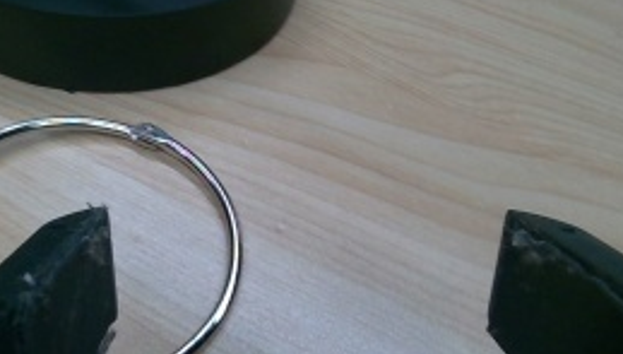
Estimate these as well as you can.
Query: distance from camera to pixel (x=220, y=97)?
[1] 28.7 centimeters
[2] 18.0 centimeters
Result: [2]
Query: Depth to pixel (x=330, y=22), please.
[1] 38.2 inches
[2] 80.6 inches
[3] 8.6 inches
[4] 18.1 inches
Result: [3]
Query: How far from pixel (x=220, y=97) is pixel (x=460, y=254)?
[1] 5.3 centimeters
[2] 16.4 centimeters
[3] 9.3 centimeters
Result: [3]
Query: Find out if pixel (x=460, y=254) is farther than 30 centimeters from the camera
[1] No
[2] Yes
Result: [1]
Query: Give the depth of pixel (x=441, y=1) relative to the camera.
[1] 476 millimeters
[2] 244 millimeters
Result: [2]
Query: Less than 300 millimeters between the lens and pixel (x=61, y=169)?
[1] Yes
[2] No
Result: [1]
